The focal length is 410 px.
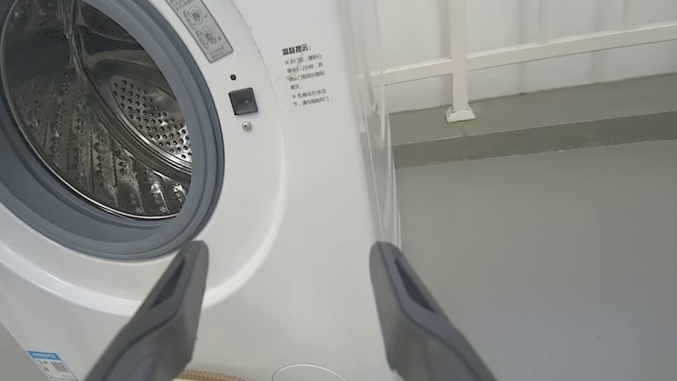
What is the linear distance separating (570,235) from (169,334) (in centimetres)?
84.7

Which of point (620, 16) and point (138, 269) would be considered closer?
point (138, 269)

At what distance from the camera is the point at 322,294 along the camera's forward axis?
0.406m

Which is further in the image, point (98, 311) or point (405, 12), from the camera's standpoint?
point (405, 12)

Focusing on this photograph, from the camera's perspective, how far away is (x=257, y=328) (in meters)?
0.445

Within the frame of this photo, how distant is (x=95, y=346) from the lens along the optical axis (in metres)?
0.507

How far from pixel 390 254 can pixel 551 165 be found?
1043 millimetres

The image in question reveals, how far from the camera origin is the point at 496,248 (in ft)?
2.606

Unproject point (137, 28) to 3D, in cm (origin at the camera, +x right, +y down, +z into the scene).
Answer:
(-15.9, -12.9, 30.0)

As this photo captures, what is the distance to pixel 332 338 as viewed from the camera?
438 millimetres

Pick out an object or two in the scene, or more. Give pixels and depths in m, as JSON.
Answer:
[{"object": "low kerb", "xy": [575, 121], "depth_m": 1.036}, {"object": "white railing", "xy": [575, 38], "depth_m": 1.056}]

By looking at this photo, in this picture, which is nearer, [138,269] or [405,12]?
[138,269]

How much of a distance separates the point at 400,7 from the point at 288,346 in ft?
2.980

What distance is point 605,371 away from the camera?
0.558 m

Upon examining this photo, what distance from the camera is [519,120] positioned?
42.93 inches

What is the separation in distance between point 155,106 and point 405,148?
63.9 centimetres

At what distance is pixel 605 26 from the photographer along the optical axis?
104.8cm

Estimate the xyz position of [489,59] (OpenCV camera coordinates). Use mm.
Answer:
(374, -330, 1086)
